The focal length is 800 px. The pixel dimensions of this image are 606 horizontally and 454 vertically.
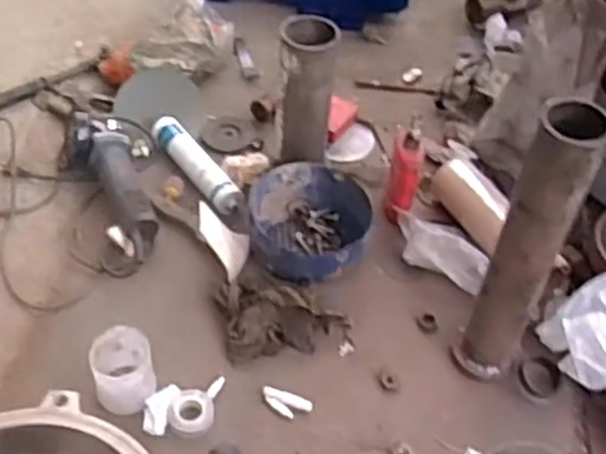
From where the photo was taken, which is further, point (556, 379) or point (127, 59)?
point (127, 59)

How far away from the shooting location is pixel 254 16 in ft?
5.795

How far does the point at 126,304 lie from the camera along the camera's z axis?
1.204m

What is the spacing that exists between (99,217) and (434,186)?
0.576m

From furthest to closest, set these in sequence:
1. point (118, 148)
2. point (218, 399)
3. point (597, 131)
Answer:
point (118, 148), point (218, 399), point (597, 131)

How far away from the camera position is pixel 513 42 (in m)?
1.779

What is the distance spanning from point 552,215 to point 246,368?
48.2 centimetres

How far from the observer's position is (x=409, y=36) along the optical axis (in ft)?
5.865

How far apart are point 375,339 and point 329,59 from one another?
0.432 meters

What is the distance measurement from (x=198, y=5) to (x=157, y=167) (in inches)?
15.44

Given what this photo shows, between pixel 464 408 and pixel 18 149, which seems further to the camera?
pixel 18 149

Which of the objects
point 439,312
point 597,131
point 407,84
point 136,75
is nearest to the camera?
point 597,131

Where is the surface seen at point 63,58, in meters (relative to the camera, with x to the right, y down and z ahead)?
(-0.488, -0.344, 1.629)

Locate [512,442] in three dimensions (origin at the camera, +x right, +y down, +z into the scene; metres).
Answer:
(0.289, 0.297, 1.098)

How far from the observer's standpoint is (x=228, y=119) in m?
1.504

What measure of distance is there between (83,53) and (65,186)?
392 mm

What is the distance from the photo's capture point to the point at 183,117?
1.480 metres

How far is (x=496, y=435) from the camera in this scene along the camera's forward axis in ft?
3.622

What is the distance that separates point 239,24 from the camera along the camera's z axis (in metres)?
1.764

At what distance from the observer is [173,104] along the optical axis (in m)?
1.485

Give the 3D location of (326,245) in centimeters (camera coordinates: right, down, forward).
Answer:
(3.9, 3.0, 129.4)

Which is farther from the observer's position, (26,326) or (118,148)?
(118,148)

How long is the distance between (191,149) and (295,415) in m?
0.500
